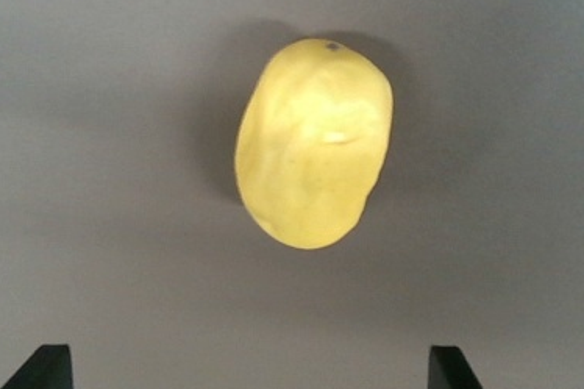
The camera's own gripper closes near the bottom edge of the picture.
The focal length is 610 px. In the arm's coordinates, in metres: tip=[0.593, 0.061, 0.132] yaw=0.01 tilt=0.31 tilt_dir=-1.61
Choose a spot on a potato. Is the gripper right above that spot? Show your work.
Potato: at (317, 119)
Going straight down, the gripper lands at: (265, 239)
Gap right in the image ≈ 0.020 m
Gap up in the image ≈ 0.054 m
Image right, in the arm's axes = (cos(yaw), sin(yaw)) = (cos(0.01), sin(0.01)) = (1.000, 0.010)
Image up, in the arm's axes = (-sin(yaw), cos(yaw)) = (-0.010, 1.000)
Move = gap right × image right + gap up × image up = 0.020 × (1.000, 0.010) + 0.054 × (-0.010, 1.000) = (0.019, 0.054) m
Goal = tip + move = (0.593, 0.061) + (0.019, 0.054) = (0.612, 0.115) m
Length of the move = √(0.019² + 0.054²) = 0.057 m
Lined up (within 0.02 m)? 0.057 ≥ 0.02, so no
